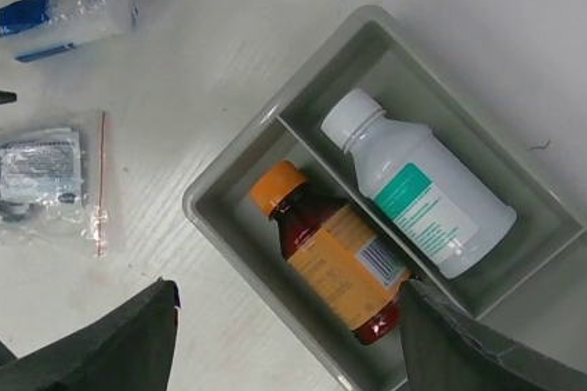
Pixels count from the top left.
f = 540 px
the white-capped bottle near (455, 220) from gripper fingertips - 12.2 cm
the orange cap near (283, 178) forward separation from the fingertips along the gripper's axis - 11.1 cm
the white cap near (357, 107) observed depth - 26.0 cm
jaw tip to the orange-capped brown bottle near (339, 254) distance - 11.2 cm
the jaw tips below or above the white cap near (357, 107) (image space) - below
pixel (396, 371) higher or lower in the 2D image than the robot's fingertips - lower
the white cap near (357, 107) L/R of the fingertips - right
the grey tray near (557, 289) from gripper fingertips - 19.1 cm
